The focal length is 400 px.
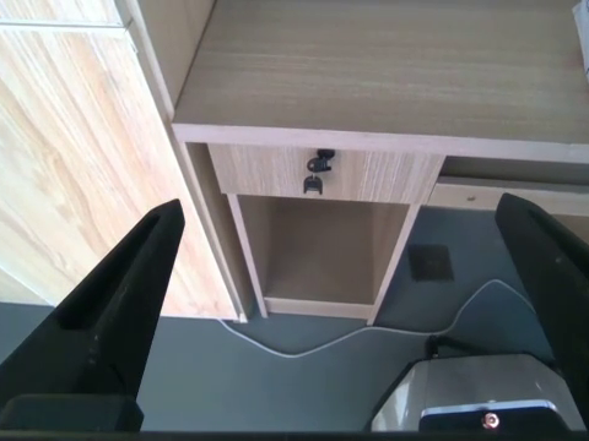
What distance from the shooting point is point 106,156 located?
20.09 inches

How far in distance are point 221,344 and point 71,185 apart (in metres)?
0.584

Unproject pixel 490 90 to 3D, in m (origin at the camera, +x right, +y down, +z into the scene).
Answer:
(0.233, -0.155, 0.481)

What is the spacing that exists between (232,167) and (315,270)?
510mm

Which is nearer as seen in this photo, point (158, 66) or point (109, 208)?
point (158, 66)

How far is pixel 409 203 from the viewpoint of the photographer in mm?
563

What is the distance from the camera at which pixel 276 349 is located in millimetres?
1000

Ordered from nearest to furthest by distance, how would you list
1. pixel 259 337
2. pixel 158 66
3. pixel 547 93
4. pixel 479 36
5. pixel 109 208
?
pixel 158 66 → pixel 547 93 → pixel 479 36 → pixel 109 208 → pixel 259 337

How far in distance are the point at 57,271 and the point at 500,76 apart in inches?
32.58

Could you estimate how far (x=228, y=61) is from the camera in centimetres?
51.2

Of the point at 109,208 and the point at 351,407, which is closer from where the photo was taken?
the point at 109,208

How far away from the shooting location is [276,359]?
98.6 cm

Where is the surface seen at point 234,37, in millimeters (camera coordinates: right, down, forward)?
(-79, -241, 540)

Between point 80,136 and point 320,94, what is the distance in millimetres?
289

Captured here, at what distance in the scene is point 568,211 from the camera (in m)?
0.545

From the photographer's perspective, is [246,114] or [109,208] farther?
[109,208]

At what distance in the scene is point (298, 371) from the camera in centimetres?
97.0

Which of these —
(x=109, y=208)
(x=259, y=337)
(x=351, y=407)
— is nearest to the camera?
(x=109, y=208)

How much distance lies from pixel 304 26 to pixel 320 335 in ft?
2.382

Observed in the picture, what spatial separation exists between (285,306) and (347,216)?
289 millimetres

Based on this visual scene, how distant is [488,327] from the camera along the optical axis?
1.022 metres

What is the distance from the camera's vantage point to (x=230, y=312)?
91.9 cm

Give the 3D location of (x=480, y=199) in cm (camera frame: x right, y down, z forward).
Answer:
(25.2, -2.8, 54.7)
